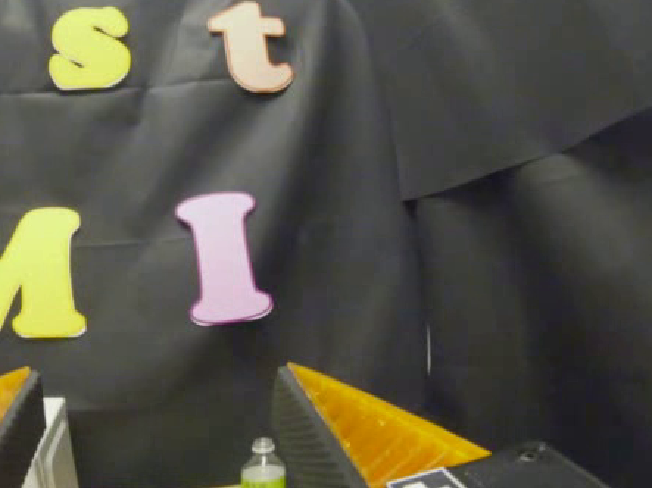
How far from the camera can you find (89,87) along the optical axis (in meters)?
0.865

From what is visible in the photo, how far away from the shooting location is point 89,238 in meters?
0.842

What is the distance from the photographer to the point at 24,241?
0.776 metres

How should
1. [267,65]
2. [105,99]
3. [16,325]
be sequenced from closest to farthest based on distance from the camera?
[16,325] → [105,99] → [267,65]

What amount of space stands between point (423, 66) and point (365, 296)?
57.9 cm

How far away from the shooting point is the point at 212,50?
993 millimetres

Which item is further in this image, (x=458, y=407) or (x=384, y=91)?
(x=384, y=91)

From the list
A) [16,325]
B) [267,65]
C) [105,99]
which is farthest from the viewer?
[267,65]

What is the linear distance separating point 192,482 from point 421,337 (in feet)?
2.000

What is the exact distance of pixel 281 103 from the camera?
1037 mm

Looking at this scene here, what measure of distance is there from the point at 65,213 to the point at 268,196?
0.425m

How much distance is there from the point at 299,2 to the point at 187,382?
1.088 m

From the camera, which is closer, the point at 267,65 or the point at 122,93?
the point at 122,93

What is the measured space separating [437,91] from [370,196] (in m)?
0.305

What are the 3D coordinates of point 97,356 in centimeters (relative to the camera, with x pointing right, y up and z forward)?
(-42.2, -26.2, 81.5)

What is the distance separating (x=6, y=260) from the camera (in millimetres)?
753

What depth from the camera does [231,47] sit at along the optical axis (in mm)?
1007

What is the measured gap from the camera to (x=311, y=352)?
0.999 m

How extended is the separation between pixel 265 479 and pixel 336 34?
3.696 feet

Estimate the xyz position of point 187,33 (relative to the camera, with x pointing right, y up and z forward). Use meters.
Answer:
(-0.296, 0.566, 0.973)

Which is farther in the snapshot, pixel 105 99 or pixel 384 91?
pixel 384 91

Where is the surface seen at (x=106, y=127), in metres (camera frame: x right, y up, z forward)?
(-0.449, 0.278, 0.874)

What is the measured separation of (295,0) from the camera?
43.47 inches
